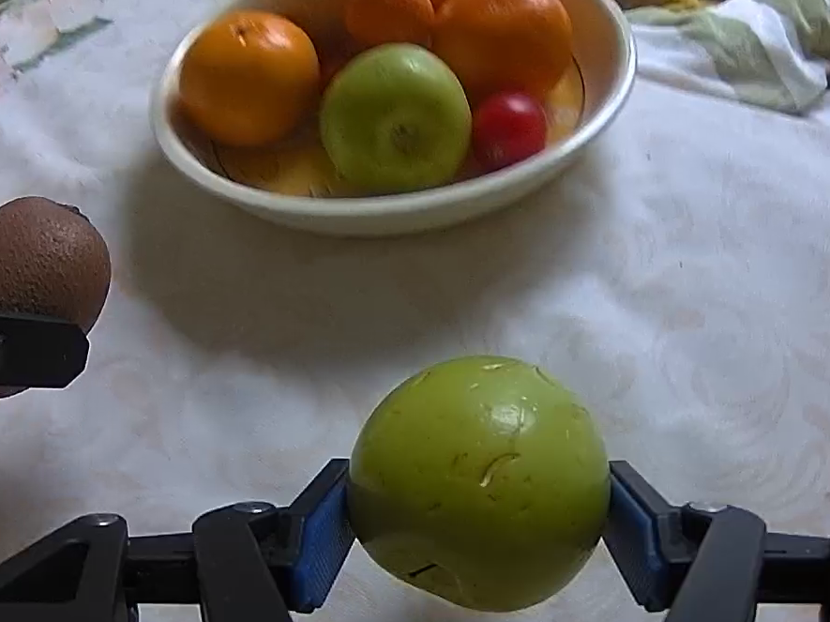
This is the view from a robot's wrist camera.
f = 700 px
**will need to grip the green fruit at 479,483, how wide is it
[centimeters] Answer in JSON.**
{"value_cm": 4.7}

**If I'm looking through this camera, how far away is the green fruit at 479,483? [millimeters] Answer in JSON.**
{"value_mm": 111}

